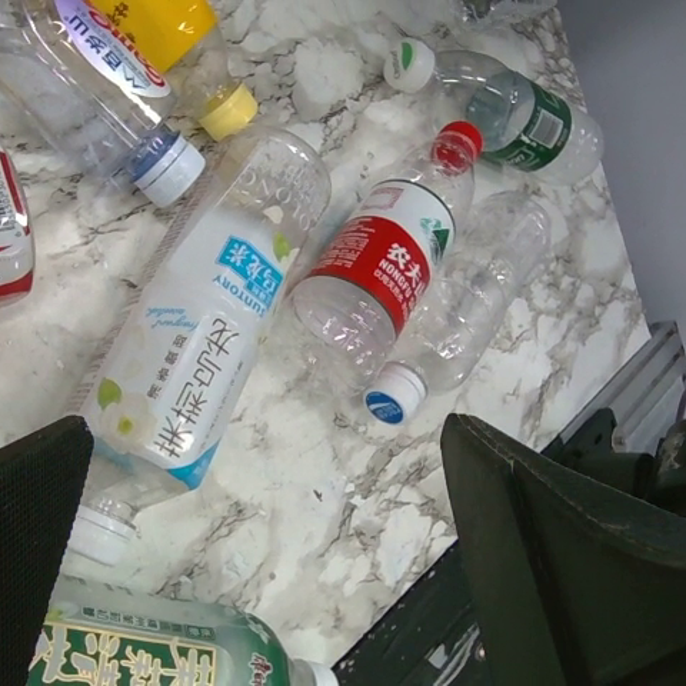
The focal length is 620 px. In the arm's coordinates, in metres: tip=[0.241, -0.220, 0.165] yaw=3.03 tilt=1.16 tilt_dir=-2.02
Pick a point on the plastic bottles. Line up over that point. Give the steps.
Plastic bottles: pixel (197, 343)
Going straight down, the gripper lands at: (52, 440)
Offset right in the picture ≈ 0.036 m
Offset up in the picture ≈ 0.038 m
Picture right, in the arm's axes = (cos(yaw), sin(yaw)) = (cos(3.03), sin(3.03)) = (-0.994, 0.111)
Picture up, in the arm's axes = (-sin(yaw), cos(yaw)) = (-0.111, -0.994)
Move = offset right × picture right + offset up × picture up = 0.036 × (-0.994, 0.111) + 0.038 × (-0.111, -0.994) = (-0.040, -0.034) m
Target = tip + move = (0.241, -0.220) + (-0.040, -0.034) = (0.201, -0.254) m
Length of the move = √((-0.040)² + (-0.034)²) = 0.052 m
Lined up before moving (within 0.02 m)? 0.052 ≥ 0.02, so no
